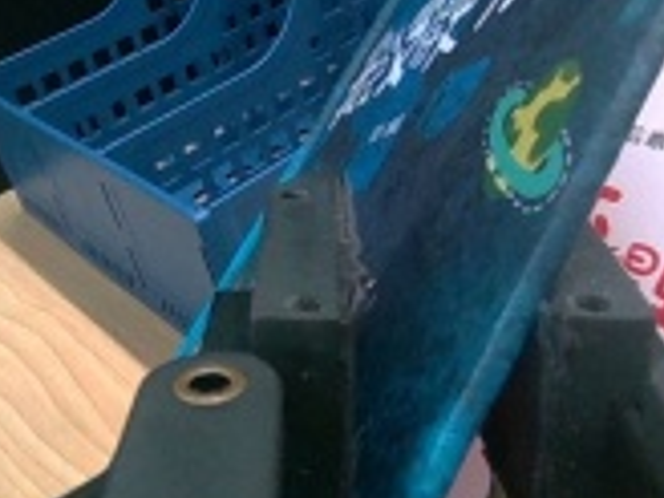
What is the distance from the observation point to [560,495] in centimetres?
7.9

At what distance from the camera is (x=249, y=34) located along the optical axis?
499 millimetres

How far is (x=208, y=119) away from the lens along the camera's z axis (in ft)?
1.341

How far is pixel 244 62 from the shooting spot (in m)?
0.501

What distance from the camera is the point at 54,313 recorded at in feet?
1.455

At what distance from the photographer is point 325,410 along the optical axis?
7.9 centimetres

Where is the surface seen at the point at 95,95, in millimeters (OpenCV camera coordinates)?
(-123, -80, 454)

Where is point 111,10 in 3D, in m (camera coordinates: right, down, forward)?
(-0.134, -0.145, 0.527)

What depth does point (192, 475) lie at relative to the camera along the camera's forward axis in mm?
62

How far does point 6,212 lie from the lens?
0.544 m

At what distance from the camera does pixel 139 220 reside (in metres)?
0.366

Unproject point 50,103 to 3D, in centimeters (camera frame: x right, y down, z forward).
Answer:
(-14.1, -7.3, 43.8)
